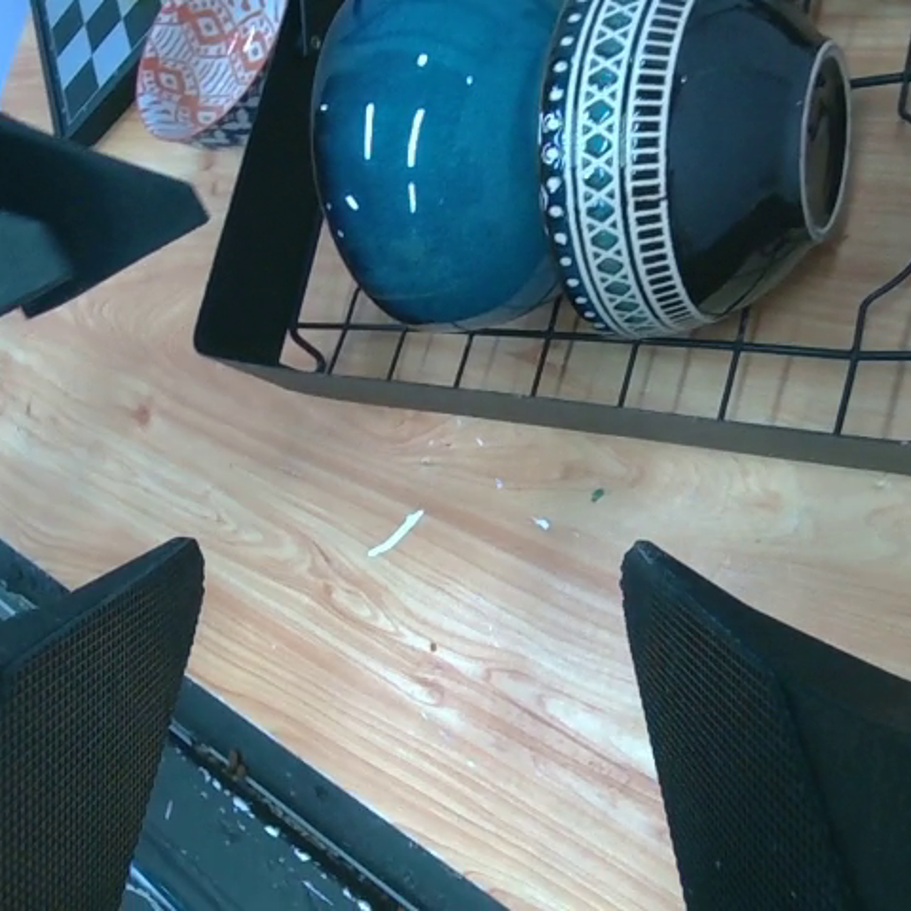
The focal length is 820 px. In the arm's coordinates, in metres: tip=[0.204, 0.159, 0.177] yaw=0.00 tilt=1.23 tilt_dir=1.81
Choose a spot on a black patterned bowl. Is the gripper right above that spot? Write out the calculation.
Black patterned bowl: pixel (699, 90)
Where the gripper would land: (693, 621)
Error right in the picture ≈ 0.047 m
Error up in the picture ≈ 0.120 m
Picture right, in the arm's axes = (cos(yaw), sin(yaw)) = (cos(0.00), sin(0.00)) = (1.000, 0.000)
Picture up, in the arm's axes = (-sin(yaw), cos(yaw)) = (0.000, 1.000)
Move = error right × picture right + error up × picture up = 0.047 × (1.000, 0.000) + 0.120 × (0.000, 1.000) = (0.047, 0.120) m
Target = tip + move = (0.204, 0.159) + (0.047, 0.120) = (0.251, 0.279) m
Length of the move = √(0.047² + 0.120²) = 0.129 m
Lined up (within 0.02 m)? 0.129 ≥ 0.02, so no
